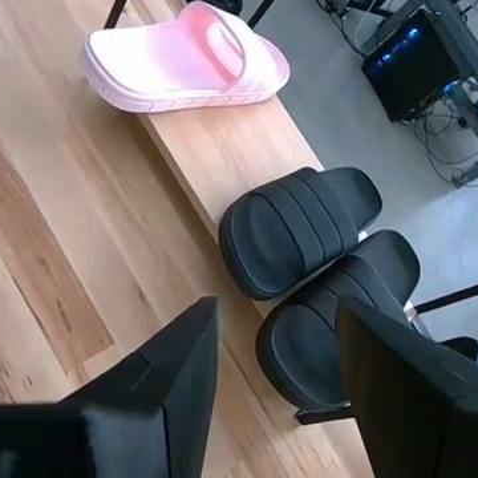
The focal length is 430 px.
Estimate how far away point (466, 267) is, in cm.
259.3
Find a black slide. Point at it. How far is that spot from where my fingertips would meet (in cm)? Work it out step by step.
Where the fingertips would meet: pixel (284, 313), depth ≈ 10.9 cm
Black slide: pixel (291, 226), depth ≈ 37.2 cm
Ahead = object depth − fingertip depth = 37.2 − 10.9 = 26.3 cm
Right of the fingertips ≈ 3.2 cm
Down from the fingertips ≈ -3.0 cm
Straight-line distance = √(ahead² + right² + down²) = √(26.3² + 3.2² + (-3.0)²) = 26.7 cm
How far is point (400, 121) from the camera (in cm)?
287.3
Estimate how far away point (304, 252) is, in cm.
37.1
